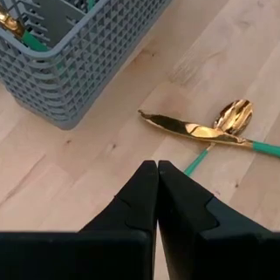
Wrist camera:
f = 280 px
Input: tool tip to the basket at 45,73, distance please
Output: 159 mm
